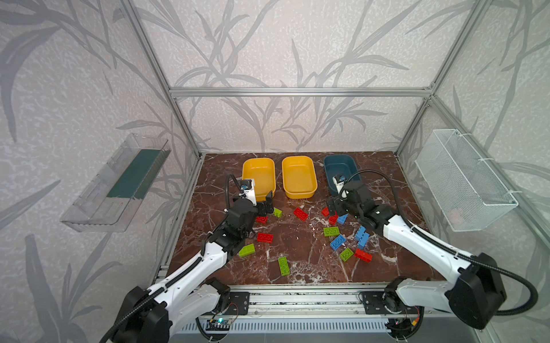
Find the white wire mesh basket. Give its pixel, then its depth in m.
(471, 194), 0.635 m
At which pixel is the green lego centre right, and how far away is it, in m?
(328, 232), 0.909 m
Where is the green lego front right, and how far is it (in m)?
(347, 253), 0.851 m
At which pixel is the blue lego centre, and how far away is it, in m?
(338, 241), 0.883 m
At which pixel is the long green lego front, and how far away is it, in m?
(284, 265), 0.818 m
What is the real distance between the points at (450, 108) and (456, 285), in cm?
76.5
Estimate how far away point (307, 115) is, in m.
1.09
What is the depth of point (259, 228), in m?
0.94
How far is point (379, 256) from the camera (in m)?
0.86
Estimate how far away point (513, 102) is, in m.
0.64
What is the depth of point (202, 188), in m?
1.08
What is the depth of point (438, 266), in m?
0.46
